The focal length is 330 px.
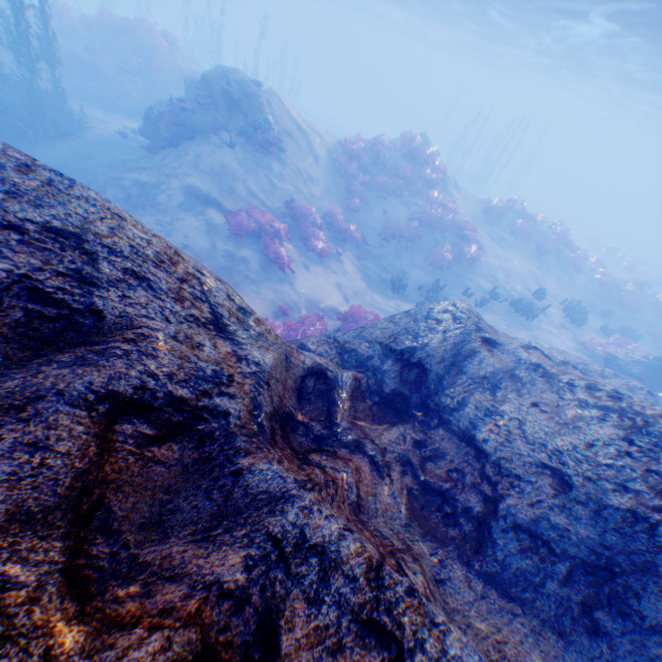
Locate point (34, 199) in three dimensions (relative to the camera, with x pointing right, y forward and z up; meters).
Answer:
(-2.05, 2.29, 0.91)

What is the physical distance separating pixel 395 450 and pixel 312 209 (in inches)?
515

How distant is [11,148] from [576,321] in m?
21.5

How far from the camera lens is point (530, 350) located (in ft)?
23.7

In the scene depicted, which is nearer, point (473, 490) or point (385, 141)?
point (473, 490)

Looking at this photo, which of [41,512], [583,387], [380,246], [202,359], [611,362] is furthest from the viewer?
[380,246]

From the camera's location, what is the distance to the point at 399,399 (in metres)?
5.25

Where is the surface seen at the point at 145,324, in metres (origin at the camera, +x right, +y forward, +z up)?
(-1.37, 2.44, 0.05)

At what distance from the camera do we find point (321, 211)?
15422 millimetres

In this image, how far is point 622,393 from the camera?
5652 millimetres

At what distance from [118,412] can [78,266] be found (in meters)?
1.06

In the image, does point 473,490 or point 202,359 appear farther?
point 473,490

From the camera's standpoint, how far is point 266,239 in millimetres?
12078

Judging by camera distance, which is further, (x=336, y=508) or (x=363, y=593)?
(x=336, y=508)

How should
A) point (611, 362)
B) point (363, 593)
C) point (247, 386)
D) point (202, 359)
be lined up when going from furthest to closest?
point (611, 362) > point (247, 386) > point (202, 359) > point (363, 593)

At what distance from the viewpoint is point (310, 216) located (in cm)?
1451

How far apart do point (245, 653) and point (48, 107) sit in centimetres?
2308

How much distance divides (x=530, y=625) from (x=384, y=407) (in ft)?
8.99

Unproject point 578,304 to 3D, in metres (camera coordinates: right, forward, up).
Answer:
(13.74, 18.36, 1.46)

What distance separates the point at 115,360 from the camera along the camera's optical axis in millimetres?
2164

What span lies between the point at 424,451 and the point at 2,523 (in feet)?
14.5

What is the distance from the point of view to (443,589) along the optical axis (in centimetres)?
322

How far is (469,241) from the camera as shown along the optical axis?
17938 millimetres
